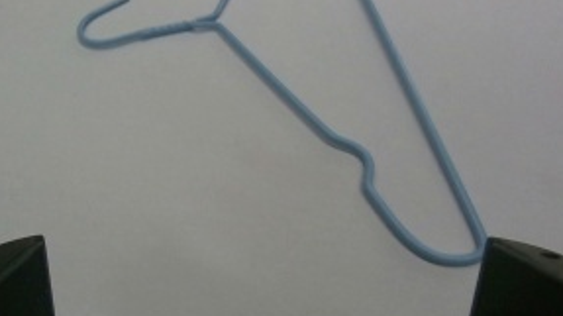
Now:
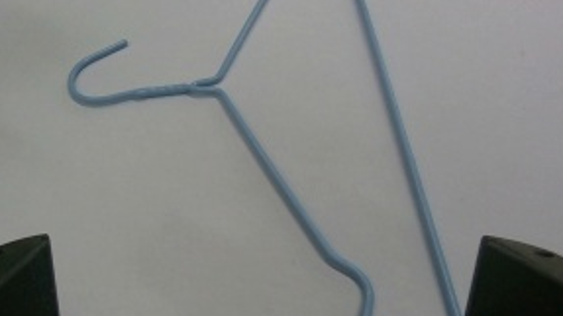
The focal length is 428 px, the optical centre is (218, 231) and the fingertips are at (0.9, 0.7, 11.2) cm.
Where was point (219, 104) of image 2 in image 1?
[219, 35]
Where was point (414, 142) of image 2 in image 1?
[399, 44]
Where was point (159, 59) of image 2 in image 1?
[160, 6]
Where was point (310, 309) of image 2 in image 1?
[317, 181]
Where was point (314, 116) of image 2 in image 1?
[307, 35]
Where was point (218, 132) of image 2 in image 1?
[220, 56]
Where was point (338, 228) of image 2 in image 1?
[336, 117]
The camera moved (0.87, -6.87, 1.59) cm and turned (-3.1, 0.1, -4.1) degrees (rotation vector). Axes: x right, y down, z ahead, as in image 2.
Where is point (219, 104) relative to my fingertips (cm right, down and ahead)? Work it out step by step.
In image 1: (219, 35)
Lens distortion: small
Without the rotation = (219, 35) rotated by (3.1, -0.1, 4.1) degrees = (234, 7)
Disparity in y = 7 - 104 = -97 px
Pixels from centre = 7 - 231 = -224 px
Depth = (focal length * move down - pixels from centre * move ahead) / disparity = (428 * (-6.87) - (-224) * 1.59) / (-97) = (-2940.36 - (-356.16)) / (-97) = -2584.2 / (-97) = 26.6 cm
Right of the camera = (x - centre x) * depth / focal length = (219 - 218) * 26.6 / 428 = 0.1 cm
Down from the camera = (y - centre y) * depth / focal length = (104 - 231) * 26.6 / 428 = -7.9 cm
Offset = (right, down, depth) - fingertips = (0.1, -7.9, 26.6) - (0.9, 0.7, 11.2) = (-0.8, -8.6, 15.4) cm
Between the fingers? no
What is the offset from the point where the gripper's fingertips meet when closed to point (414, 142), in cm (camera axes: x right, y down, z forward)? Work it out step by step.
In image 1: (399, 44)
Lens distortion: small
Without the rotation = (399, 44) rotated by (3.1, -0.1, 4.1) degrees = (417, 30)
Disparity in y = 30 - 142 = -112 px
Pixels from centre = 30 - 231 = -201 px
Depth = (focal length * move down - pixels from centre * move ahead) / disparity = (428 * (-6.87) - (-201) * 1.59) / (-112) = (-2940.36 - (-319.59)) / (-112) = -2620.77 / (-112) = 23.4 cm
Right of the camera = (x - centre x) * depth / focal length = (414 - 218) * 23.4 / 428 = 10.7 cm
Down from the camera = (y - centre y) * depth / focal length = (142 - 231) * 23.4 / 428 = -4.9 cm
Offset = (right, down, depth) - fingertips = (10.7, -4.9, 23.4) - (0.9, 0.7, 11.2) = (9.8, -5.6, 12.2) cm
Between the fingers? no
